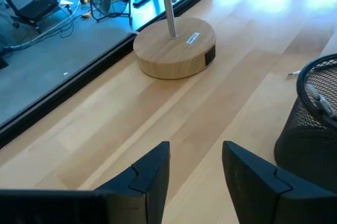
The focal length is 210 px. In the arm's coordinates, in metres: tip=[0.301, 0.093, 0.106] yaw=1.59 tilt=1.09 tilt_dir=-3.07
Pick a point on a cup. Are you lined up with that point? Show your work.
Cup: at (329, 133)
Spot straight below the gripper: (195, 219)
Error right in the image ≈ 0.097 m
Error up in the image ≈ 0.027 m
Image right, in the arm's axes = (cos(yaw), sin(yaw)) = (cos(1.59), sin(1.59)) = (-0.019, 1.000)
Image up, in the arm's axes = (-sin(yaw), cos(yaw)) = (-1.000, -0.019)
Move = error right × image right + error up × image up = 0.097 × (-0.019, 1.000) + 0.027 × (-1.000, -0.019) = (-0.029, 0.096) m
Goal = tip + move = (0.301, 0.093) + (-0.029, 0.096) = (0.272, 0.189) m
Distance to move = √((-0.029)² + 0.096²) = 0.100 m
Lined up (within 0.02 m)? 0.100 ≥ 0.02, so no
